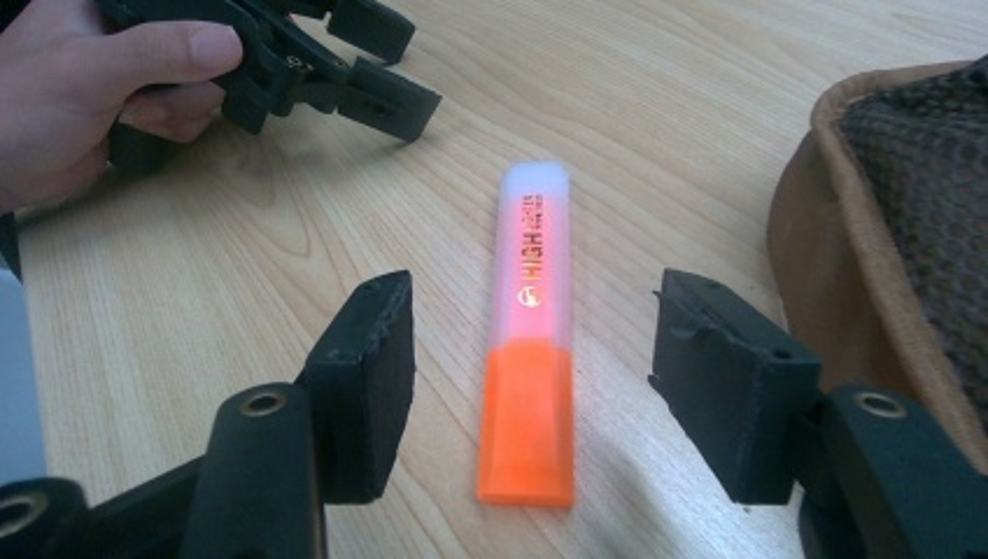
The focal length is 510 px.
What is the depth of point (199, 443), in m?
0.15
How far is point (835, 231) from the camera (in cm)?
12.8
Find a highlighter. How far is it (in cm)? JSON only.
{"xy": [534, 338], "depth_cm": 14.3}
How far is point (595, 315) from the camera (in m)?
0.16
